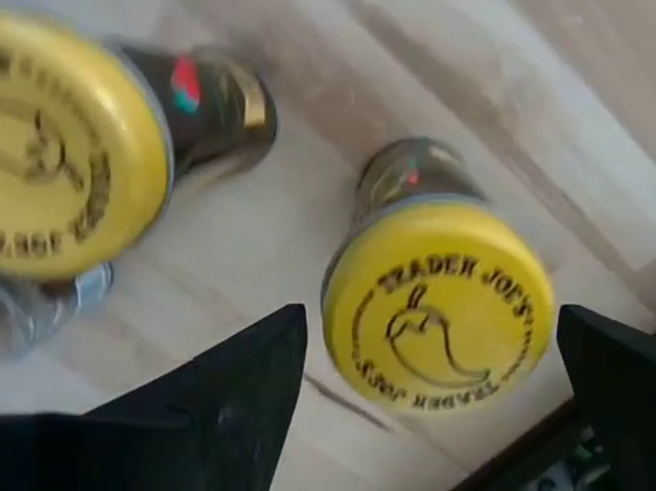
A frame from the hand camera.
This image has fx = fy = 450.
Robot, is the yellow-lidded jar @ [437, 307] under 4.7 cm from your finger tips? yes
